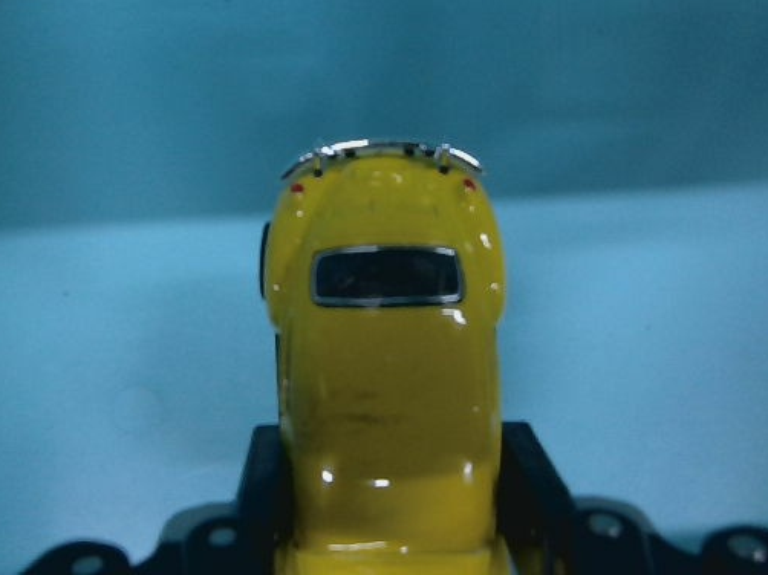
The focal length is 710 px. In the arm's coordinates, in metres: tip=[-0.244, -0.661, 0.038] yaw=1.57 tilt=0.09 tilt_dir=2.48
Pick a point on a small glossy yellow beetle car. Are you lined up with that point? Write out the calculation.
Small glossy yellow beetle car: at (384, 265)
Spot straight below the gripper: (390, 464)
Gap right in the picture ≈ -0.003 m
Gap up in the picture ≈ 0.048 m
Picture right, in the arm's axes = (cos(yaw), sin(yaw)) = (cos(1.57), sin(1.57)) = (0.001, 1.000)
Picture up, in the arm's axes = (-sin(yaw), cos(yaw)) = (-1.000, 0.001)
Move = gap right × picture right + gap up × picture up = -0.003 × (0.001, 1.000) + 0.048 × (-1.000, 0.001) = (-0.048, -0.003) m
Goal = tip + move = (-0.244, -0.661) + (-0.048, -0.003) = (-0.292, -0.664) m
Distance to move = √((-0.048)² + (-0.003)²) = 0.048 m
Lined up (within 0.02 m)? 0.048 ≥ 0.02, so no
